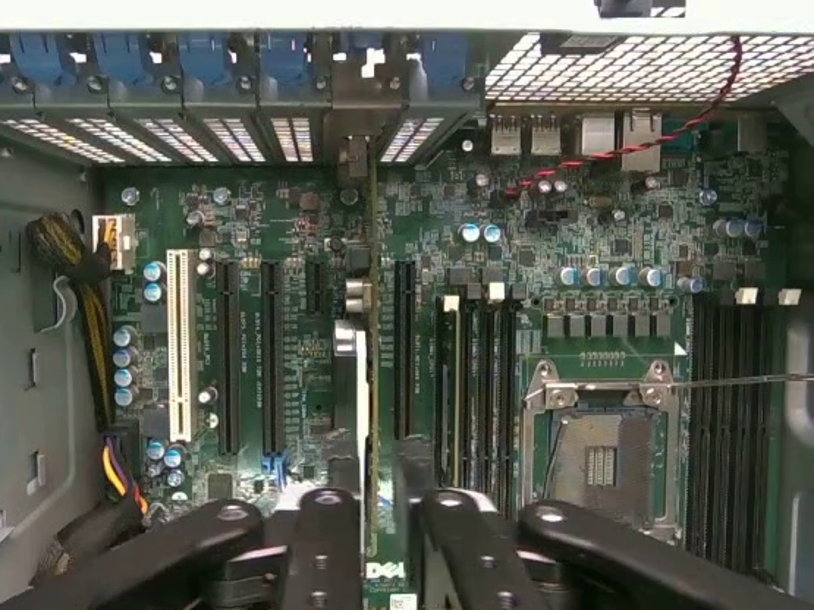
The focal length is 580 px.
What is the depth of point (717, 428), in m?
0.277
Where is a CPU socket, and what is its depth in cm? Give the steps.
Location: (605, 458)
Edges: (520, 446), (679, 450)
Apparent size = √((679 − 520)² + (450 − 446)²) = 159 px
Real size ≈ 7.8 cm
Distance = focal length × real size ÷ apparent size = 580 × 7.8 ÷ 159 = 28.5 cm
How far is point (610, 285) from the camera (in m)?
0.273
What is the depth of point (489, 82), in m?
0.207
